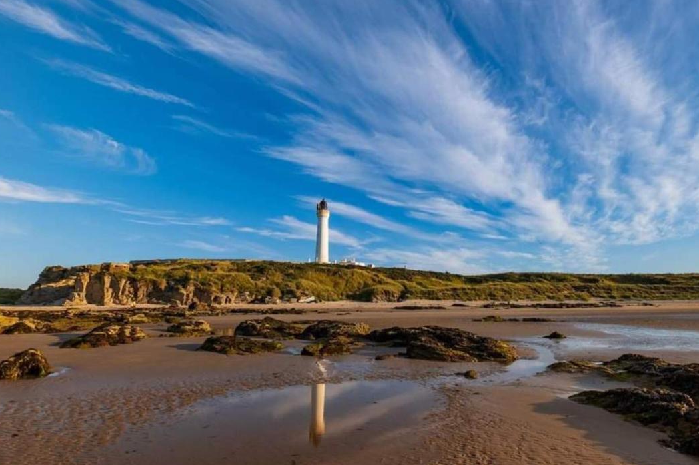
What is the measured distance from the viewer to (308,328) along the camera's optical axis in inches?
925

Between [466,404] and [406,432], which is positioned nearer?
[406,432]

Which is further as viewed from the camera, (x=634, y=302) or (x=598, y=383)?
(x=634, y=302)

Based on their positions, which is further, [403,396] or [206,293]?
[206,293]

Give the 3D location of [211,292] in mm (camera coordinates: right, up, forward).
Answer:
(-15790, -6904, 53917)

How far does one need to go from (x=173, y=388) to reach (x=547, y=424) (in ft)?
29.3

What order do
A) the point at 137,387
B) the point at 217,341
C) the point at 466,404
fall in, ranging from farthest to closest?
the point at 217,341, the point at 137,387, the point at 466,404

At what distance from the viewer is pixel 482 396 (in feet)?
35.7

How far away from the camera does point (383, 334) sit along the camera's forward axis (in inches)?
853

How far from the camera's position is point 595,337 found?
24200 millimetres

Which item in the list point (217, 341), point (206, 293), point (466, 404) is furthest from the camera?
point (206, 293)

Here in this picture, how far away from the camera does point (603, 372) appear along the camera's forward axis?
534 inches

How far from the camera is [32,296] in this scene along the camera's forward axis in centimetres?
5559

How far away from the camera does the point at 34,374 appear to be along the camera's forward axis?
13.3m

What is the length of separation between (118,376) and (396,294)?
49.8 meters

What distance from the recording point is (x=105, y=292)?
5197 cm

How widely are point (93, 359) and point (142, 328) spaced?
11346mm

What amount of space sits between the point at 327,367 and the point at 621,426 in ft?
29.1

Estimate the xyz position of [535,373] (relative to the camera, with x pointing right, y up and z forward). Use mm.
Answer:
(5775, -4365, 13930)

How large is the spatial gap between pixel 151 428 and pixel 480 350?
1222 centimetres

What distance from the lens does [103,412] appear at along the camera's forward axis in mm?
9768

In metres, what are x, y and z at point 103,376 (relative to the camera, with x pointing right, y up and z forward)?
(-6.96, -4.11, 13.55)

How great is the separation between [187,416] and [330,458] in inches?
151
